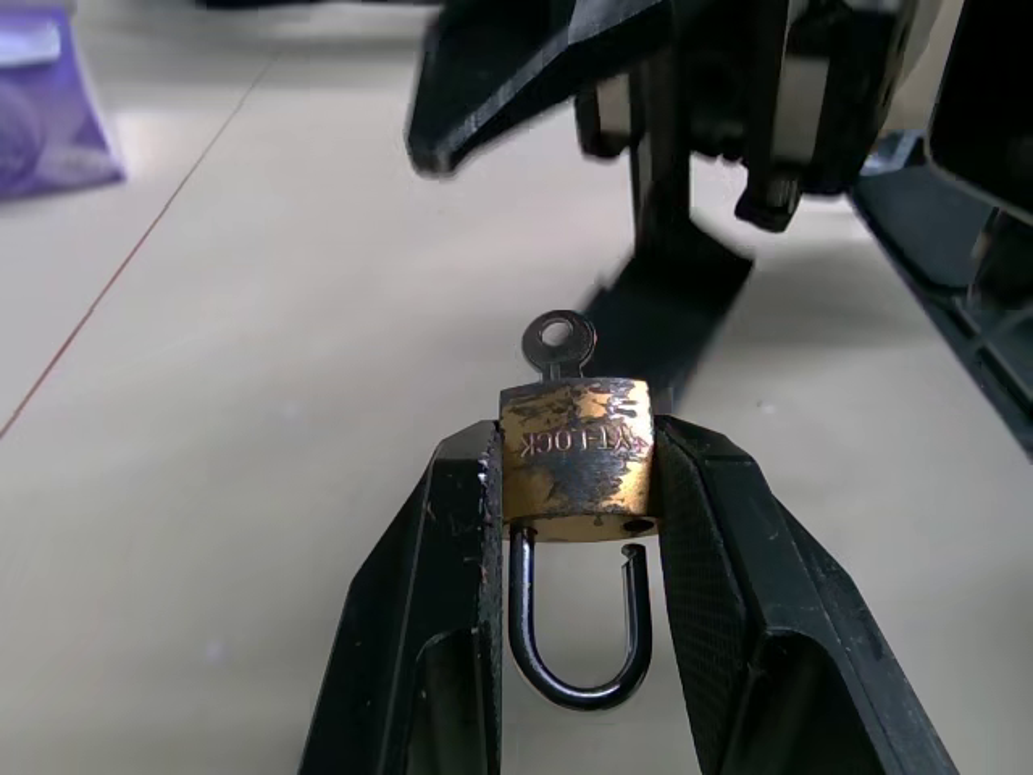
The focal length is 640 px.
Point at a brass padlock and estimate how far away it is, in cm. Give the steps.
Pixel: (575, 431)
Edges: (501, 427), (652, 424)
Apparent size = sqrt((652 - 501)**2 + (427 - 424)**2) = 151 px
Physical size ~ 2.3 cm
Distance = focal length * physical size / apparent size = 640 * 2.3 / 151 = 9.7 cm
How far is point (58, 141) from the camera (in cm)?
32.1
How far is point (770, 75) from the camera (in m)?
0.110
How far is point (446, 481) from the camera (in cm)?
7.6
